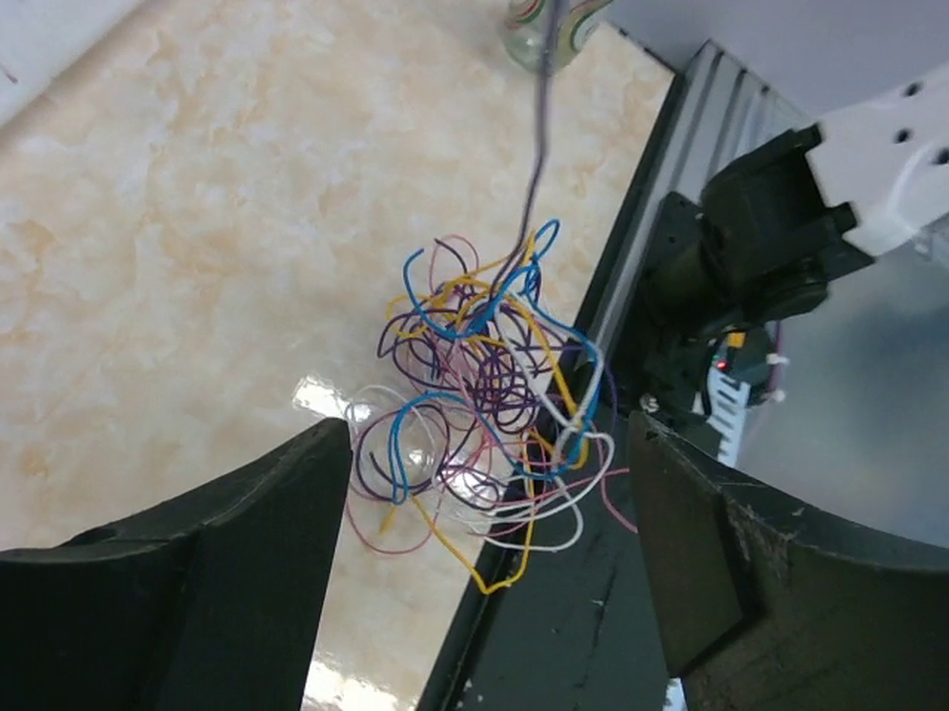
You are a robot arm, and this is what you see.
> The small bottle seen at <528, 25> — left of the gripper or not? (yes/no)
no
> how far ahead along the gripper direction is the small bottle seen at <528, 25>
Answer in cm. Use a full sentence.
Moving straight along its axis, the tool tip reaches the level of the small bottle seen at <528, 25> after 37.7 cm.
